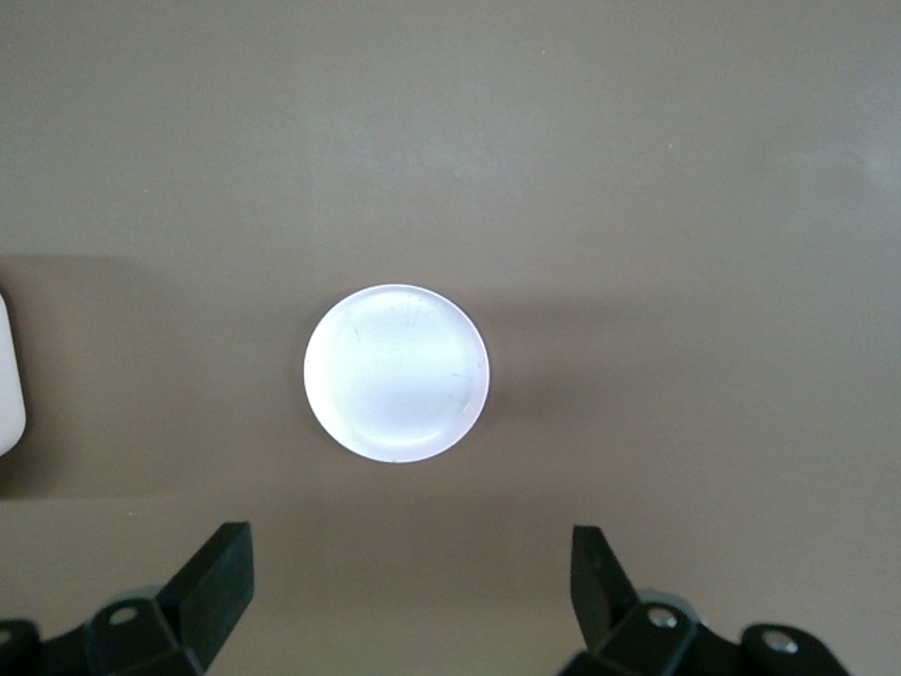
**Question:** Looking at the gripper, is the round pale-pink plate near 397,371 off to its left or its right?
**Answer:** Left

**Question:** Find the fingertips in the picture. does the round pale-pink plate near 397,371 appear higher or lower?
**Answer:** Higher

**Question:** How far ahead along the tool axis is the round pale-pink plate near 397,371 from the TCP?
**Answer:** About 0.40 m

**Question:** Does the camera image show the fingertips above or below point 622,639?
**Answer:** Above

